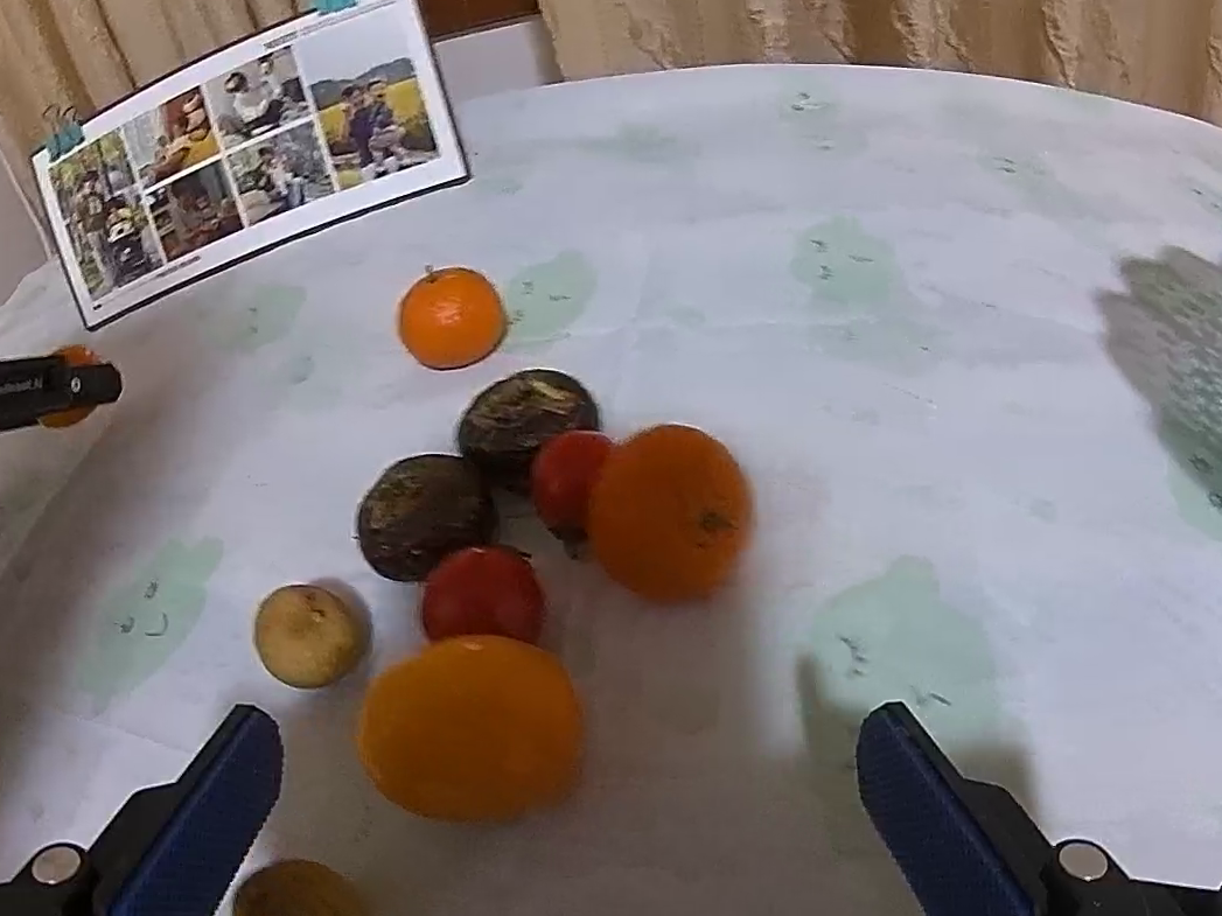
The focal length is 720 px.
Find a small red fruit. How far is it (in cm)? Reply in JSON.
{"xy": [483, 592], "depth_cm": 15.7}
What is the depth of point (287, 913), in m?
0.113
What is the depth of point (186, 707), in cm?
17.7
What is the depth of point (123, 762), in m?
0.168
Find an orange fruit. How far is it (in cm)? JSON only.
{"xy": [469, 728], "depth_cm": 12.4}
